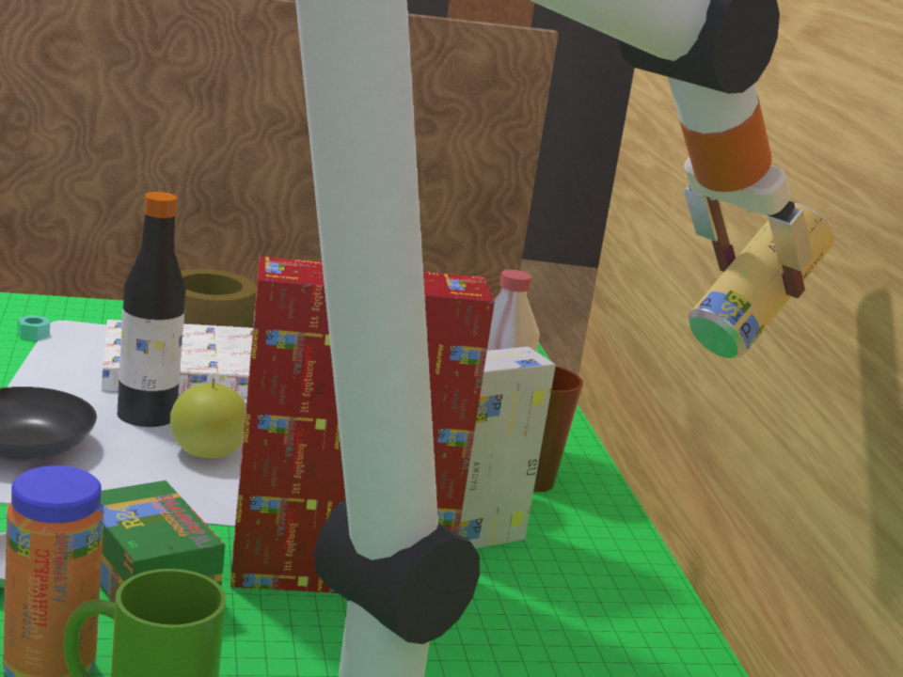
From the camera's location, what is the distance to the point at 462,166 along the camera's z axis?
6.091 ft

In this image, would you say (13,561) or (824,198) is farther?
(824,198)

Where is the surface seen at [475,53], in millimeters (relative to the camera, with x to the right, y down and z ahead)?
(31, -372, 1802)

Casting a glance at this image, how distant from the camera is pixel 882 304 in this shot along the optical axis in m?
1.10

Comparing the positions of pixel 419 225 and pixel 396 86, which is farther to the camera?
pixel 419 225

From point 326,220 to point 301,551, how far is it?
44.7 cm

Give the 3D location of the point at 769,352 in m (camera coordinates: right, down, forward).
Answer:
(0.299, 0.013, 1.298)

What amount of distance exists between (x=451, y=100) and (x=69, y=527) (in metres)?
1.03

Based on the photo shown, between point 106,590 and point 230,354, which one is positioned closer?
point 106,590

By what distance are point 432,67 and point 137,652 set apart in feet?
3.56

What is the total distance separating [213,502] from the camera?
125.5 cm

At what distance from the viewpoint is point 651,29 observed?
856mm

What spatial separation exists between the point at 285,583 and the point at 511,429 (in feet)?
0.78

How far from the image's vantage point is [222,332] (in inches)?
61.98

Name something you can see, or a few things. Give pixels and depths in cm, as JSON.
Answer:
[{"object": "nut", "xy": [33, 327], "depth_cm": 154.2}]

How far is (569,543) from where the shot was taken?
1.28 metres

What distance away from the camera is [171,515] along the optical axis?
1107 mm

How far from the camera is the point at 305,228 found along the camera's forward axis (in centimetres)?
185.0
